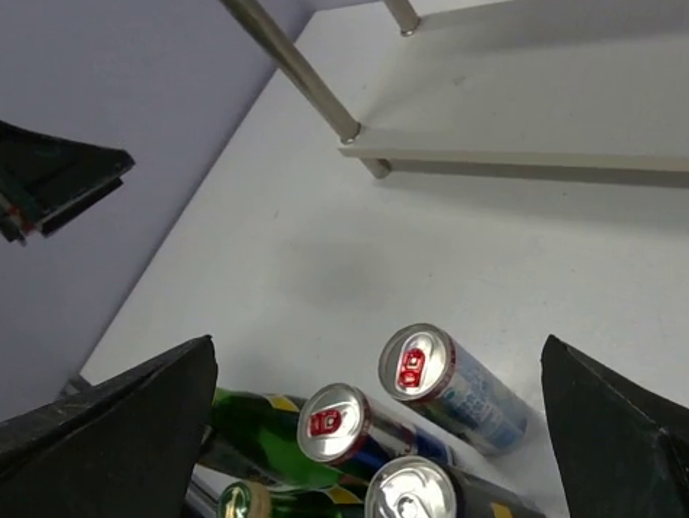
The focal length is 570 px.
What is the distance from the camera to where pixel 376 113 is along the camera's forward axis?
2.038 feet

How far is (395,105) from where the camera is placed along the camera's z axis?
1.999 ft

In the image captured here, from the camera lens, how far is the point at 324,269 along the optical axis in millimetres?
646

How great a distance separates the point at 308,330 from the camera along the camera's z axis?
0.612 m

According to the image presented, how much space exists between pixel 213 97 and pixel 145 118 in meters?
0.116

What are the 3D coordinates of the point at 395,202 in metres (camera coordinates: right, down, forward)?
(0.057, -0.062, 0.633)

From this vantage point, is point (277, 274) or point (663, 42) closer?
point (663, 42)

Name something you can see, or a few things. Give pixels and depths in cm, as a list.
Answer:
- blue-silver cans (421,366): 34.1 cm
- dark can (421,508): 27.9 cm

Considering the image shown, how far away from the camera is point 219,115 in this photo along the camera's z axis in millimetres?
932

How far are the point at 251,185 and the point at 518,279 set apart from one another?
0.463m

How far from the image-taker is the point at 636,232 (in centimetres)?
44.2

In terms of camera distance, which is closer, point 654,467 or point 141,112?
point 654,467

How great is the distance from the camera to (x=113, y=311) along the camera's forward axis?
87.1 centimetres

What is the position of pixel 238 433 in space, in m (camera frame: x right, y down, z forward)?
(-0.072, 0.120, 0.396)

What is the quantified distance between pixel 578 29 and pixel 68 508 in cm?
54.6

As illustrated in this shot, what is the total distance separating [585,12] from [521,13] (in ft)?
0.231

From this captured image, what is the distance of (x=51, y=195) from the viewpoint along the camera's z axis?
41.7 centimetres

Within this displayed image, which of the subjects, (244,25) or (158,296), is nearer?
(244,25)
